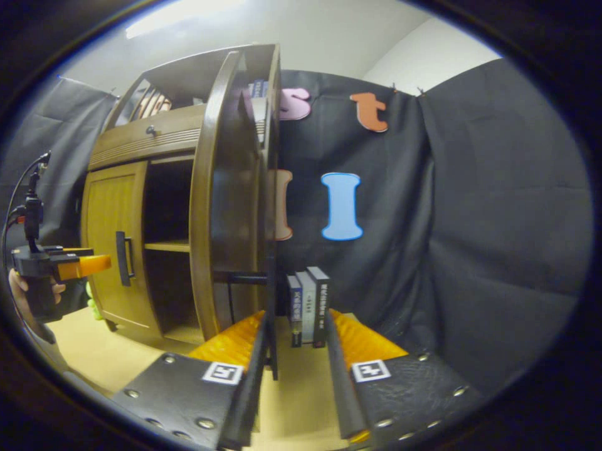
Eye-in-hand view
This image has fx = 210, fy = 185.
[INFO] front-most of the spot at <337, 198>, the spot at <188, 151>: The spot at <188, 151>.
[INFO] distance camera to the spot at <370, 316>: 32.9 in.
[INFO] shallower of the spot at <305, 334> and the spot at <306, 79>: The spot at <305, 334>.
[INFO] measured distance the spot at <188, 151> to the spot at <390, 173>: 32.5 in.
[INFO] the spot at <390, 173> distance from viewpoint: 33.4 in.
